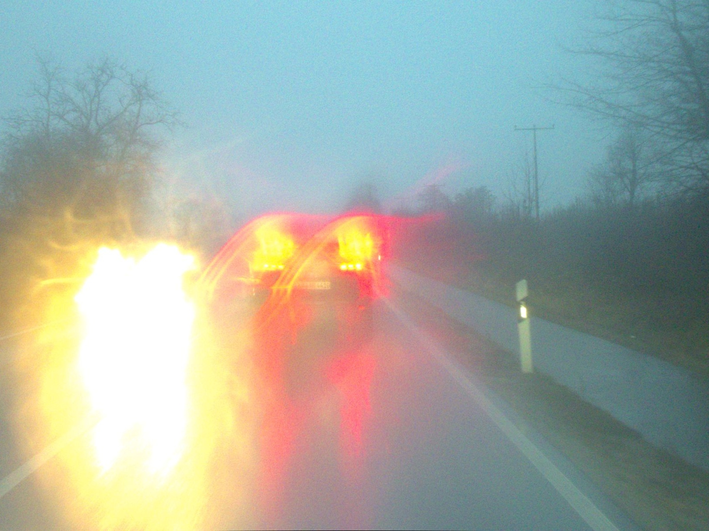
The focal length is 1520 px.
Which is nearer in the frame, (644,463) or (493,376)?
(644,463)

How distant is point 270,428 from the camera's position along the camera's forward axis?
20.8 m

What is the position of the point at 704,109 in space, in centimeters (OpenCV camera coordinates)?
(816, -362, 3552)

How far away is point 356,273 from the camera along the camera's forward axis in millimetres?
20974

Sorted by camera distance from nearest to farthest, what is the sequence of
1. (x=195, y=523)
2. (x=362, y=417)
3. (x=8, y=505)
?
(x=195, y=523), (x=8, y=505), (x=362, y=417)

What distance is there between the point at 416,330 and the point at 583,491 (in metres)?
11.6

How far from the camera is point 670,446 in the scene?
1236cm

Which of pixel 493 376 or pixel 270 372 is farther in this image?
pixel 270 372

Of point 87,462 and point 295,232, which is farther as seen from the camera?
point 295,232

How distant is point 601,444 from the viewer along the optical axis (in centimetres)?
1168

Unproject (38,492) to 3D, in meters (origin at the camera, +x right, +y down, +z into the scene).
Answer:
(-1.94, 1.38, 9.30)

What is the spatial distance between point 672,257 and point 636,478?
47.8 meters

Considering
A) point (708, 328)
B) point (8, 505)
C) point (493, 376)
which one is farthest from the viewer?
point (708, 328)

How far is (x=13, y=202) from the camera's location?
51.2m

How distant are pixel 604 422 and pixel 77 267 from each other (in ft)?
134

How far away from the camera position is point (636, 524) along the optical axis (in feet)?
28.3

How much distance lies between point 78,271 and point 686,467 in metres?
42.6

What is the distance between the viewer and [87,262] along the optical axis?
52.1m

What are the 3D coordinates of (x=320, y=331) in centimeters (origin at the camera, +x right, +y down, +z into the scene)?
(-47, 91, 2088)

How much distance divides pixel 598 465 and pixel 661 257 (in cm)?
4761

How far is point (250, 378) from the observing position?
20.7 m

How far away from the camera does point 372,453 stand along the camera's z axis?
68.6 ft

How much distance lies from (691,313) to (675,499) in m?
17.4
